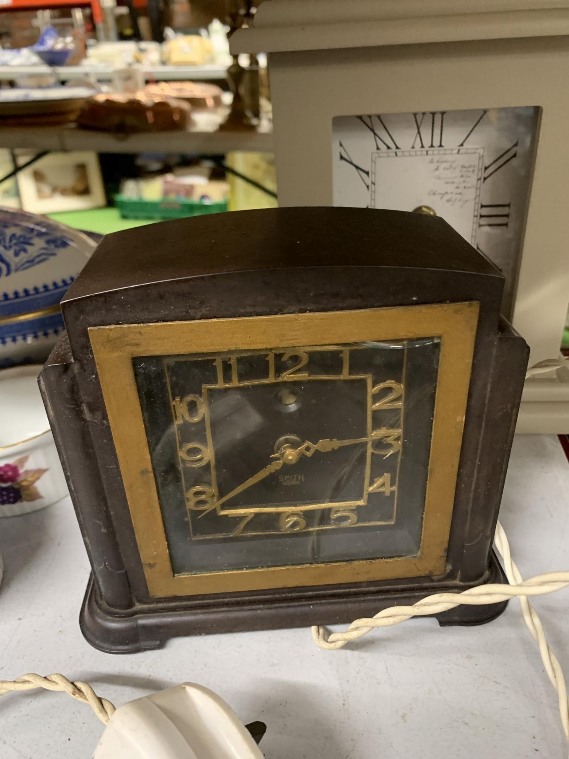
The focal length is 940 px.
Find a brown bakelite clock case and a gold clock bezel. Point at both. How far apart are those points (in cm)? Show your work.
Brown bakelite clock case: pixel (283, 420), depth ≈ 37.7 cm
Gold clock bezel: pixel (286, 338), depth ≈ 34.5 cm
Offset across the image ≈ 3.2 cm
Depth offset = 37.7 − 34.5 = 3.2 cm
Straight-line distance = √(offset across the image² + depth offset²) = √(3.2² + 3.2²) = 4.5 cm
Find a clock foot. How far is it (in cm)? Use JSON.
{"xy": [262, 611], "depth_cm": 40.2}
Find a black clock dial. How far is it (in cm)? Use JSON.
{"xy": [291, 452], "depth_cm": 38.2}
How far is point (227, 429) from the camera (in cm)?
37.6
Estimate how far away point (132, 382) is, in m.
0.352
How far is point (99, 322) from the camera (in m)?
0.338
